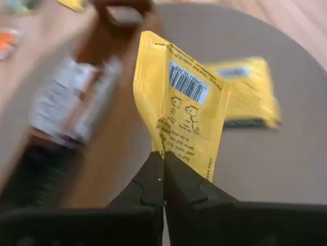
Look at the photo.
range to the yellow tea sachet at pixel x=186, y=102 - 122 millimetres
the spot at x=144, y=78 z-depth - 110 millimetres
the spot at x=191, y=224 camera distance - 63 millimetres
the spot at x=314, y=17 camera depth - 245 millimetres
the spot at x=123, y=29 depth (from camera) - 256 millimetres
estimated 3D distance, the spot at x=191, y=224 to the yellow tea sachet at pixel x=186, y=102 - 71 millimetres
